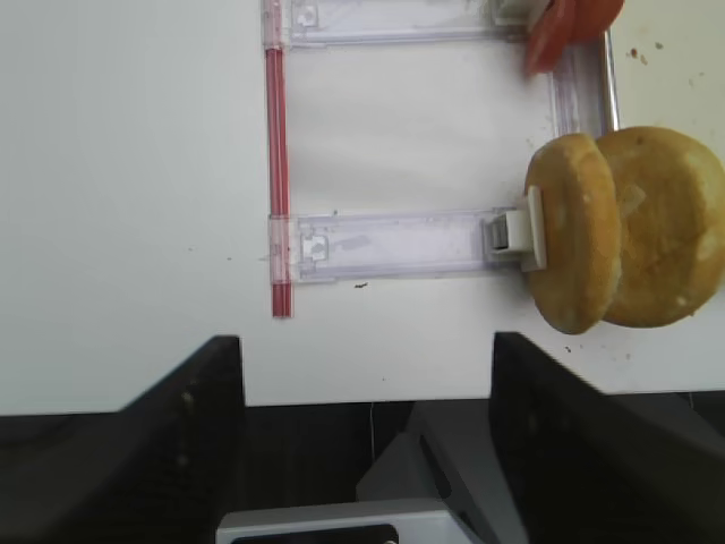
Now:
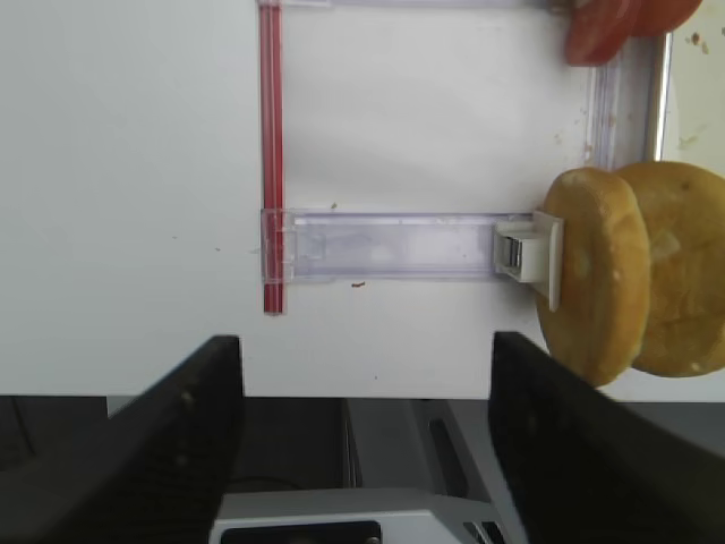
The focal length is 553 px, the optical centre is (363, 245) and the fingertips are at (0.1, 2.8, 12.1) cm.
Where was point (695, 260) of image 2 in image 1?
[660, 201]
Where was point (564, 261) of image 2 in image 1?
[545, 224]
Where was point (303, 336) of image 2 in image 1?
[310, 338]
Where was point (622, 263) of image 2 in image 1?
[589, 187]
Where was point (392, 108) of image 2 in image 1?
[382, 125]
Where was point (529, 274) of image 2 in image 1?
[516, 242]
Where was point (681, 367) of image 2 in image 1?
[668, 305]
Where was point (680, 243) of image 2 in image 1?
[645, 191]
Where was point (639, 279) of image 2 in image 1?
[606, 198]
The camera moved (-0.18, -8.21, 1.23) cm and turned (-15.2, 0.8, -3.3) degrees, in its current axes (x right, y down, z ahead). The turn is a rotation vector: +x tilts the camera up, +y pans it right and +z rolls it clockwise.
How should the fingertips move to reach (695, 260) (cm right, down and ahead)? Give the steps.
Same point in image 1: (660, 201)
Lens distortion: small
With the camera's turn undone = (660, 201) rotated by (15.2, -0.8, 3.3) degrees = (672, 66)
Parallax in y = 66 - 260 = -194 px
Pixels from centre = 66 - 245 = -179 px
Depth = (focal length * move down - pixels from centre * move ahead) / parallax = (553 * (-8.21) - (-179) * 1.23) / (-194) = (-4540.13 - (-220.17)) / (-194) = -4319.96 / (-194) = 22.3 cm
Right of the camera ≈ 13.2 cm
Down from the camera ≈ 0.6 cm
From the fingertips = (right, down, depth) - fingertips = (13.2, 0.6, 22.3) - (0.1, 2.8, 12.1) = (13.1, -2.2, 10.2) cm
Is that point where the fingertips would close? no
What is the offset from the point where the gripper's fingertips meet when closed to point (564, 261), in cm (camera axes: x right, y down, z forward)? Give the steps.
Same point in image 1: (545, 224)
Lens distortion: small
With the camera's turn undone = (545, 224) rotated by (15.2, -0.8, 3.3) degrees = (550, 84)
Parallax in y = 84 - 261 = -177 px
Pixels from centre = 84 - 245 = -161 px
Depth = (focal length * move down - pixels from centre * move ahead) / parallax = (553 * (-8.21) - (-161) * 1.23) / (-177) = (-4540.13 - (-198.03)) / (-177) = -4342.1 / (-177) = 24.5 cm
Right of the camera = (x - centre x) * depth / focal length = (564 - 363) * 24.5 / 553 = 8.9 cm
Down from the camera = (y - centre y) * depth / focal length = (261 - 245) * 24.5 / 553 = 0.7 cm
From the fingertips = (right, down, depth) - fingertips = (8.9, 0.7, 24.5) - (0.1, 2.8, 12.1) = (8.8, -2.1, 12.4) cm
Is that point where the fingertips would close? no
